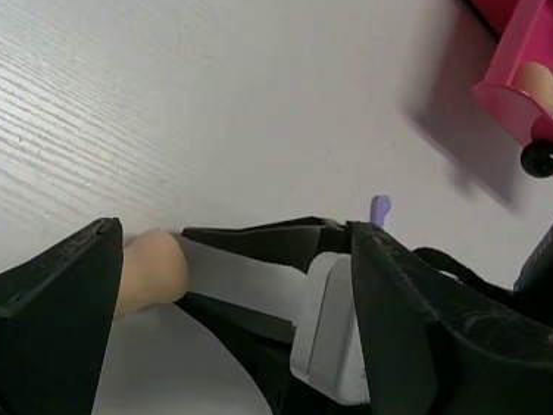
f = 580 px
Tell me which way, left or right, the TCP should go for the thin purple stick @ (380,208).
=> right
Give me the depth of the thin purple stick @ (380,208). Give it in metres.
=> 0.437 m
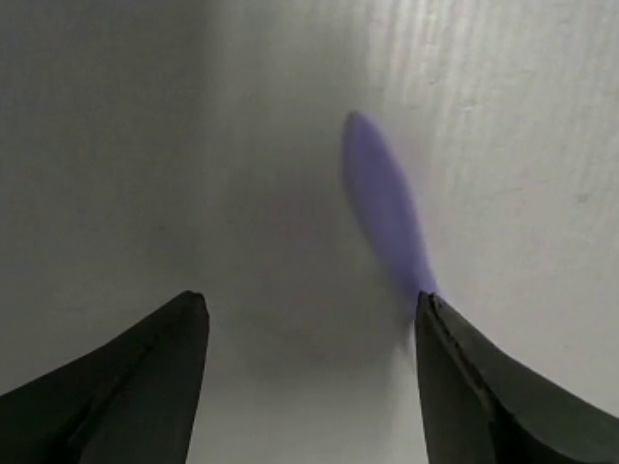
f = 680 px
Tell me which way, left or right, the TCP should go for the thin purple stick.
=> right
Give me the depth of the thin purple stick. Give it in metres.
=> 0.150 m
